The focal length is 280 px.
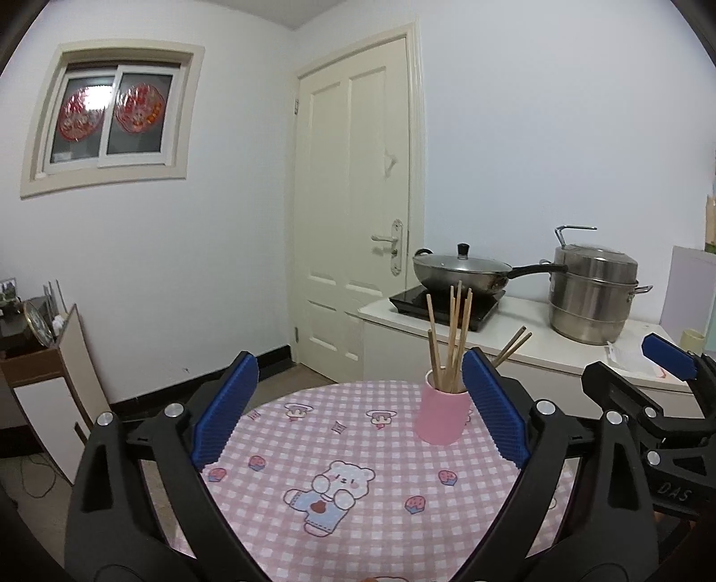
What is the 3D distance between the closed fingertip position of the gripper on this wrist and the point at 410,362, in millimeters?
619

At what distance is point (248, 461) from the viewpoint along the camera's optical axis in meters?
0.314

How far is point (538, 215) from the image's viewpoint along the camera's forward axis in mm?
840

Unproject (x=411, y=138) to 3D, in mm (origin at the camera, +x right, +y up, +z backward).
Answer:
(226, 605, -1098)

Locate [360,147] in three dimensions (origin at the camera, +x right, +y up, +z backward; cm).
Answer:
(0.0, 64.6, -128.7)

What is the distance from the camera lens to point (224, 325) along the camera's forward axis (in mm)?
1530

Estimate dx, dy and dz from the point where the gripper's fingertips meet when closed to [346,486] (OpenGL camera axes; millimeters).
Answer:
(-18, -245, -160)

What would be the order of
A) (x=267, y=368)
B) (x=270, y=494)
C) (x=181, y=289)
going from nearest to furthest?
(x=270, y=494) < (x=181, y=289) < (x=267, y=368)

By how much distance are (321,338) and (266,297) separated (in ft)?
1.475

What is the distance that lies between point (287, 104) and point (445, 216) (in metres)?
1.307

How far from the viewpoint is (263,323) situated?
5.740 ft

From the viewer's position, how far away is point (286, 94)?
5.048 ft

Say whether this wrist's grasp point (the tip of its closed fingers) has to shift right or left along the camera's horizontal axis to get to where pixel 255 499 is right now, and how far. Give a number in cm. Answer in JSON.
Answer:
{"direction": "left", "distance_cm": 13.5}

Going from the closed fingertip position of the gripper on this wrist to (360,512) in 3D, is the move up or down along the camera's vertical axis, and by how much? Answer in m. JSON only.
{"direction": "down", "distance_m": 0.256}

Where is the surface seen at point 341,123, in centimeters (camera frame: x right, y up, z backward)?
(-10.1, 82.4, -133.6)

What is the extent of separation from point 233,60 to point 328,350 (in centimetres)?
196.7

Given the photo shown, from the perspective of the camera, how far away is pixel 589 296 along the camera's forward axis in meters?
0.502

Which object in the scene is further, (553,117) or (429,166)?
(429,166)

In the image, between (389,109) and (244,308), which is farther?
(244,308)

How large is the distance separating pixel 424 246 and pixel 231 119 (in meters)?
1.316

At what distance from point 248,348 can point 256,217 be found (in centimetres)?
84.4

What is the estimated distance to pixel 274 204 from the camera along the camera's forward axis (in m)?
1.667

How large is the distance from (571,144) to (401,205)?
78.2 centimetres

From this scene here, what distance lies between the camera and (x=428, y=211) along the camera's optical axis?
1.128 m

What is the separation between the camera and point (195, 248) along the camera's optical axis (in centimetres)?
132.9

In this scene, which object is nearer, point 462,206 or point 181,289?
point 462,206

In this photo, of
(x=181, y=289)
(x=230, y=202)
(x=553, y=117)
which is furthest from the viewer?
(x=230, y=202)
